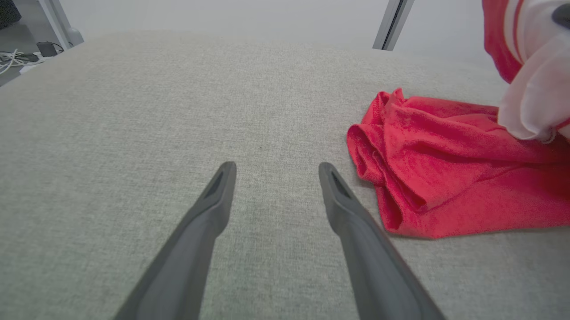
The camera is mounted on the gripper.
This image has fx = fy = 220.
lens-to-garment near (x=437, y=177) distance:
137 mm
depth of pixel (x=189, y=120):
188 mm
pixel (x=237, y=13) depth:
631 mm
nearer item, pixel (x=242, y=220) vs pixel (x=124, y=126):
pixel (x=242, y=220)
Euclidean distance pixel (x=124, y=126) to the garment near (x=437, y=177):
238 mm
